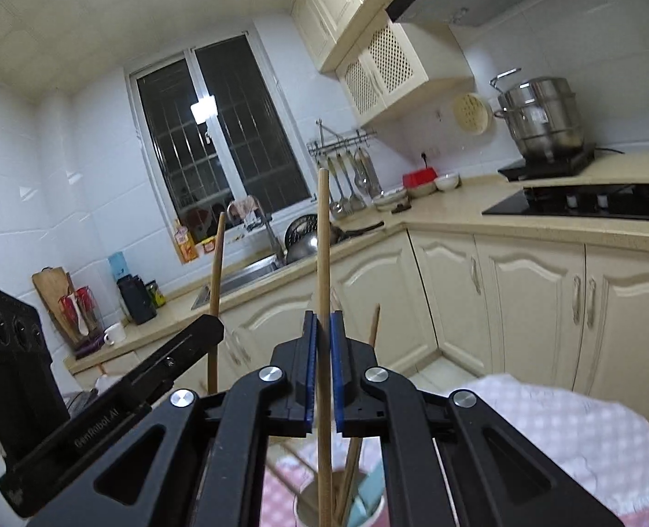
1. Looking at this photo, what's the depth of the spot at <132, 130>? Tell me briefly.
The depth is 127.8 cm.
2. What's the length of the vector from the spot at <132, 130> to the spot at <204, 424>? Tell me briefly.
About 184.6 cm.
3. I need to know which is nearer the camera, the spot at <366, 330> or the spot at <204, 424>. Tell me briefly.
It's the spot at <204, 424>.
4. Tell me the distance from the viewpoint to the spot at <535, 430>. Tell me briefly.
About 22.4 cm from the camera.
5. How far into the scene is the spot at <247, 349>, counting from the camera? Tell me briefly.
I'd estimate 107.7 cm.
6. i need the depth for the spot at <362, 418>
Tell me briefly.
Looks like 6.5 cm.
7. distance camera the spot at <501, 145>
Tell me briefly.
Close to 107.7 cm.
